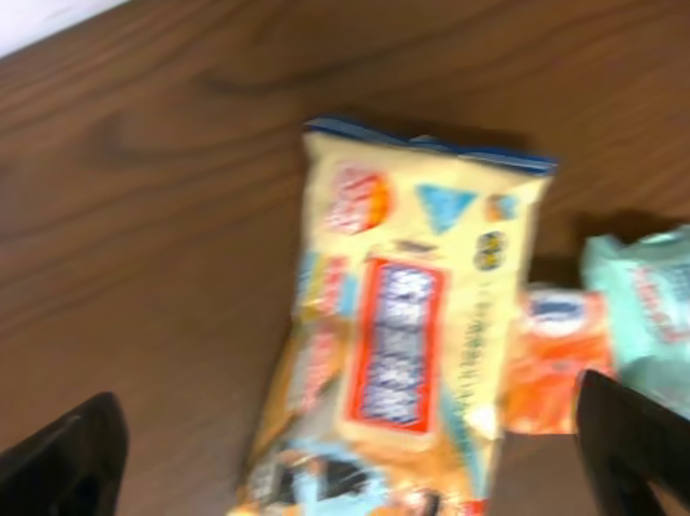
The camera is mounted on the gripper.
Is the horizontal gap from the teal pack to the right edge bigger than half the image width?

No.

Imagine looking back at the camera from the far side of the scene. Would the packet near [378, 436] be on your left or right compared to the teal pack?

Right.

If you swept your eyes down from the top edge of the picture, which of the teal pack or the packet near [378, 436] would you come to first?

The teal pack.

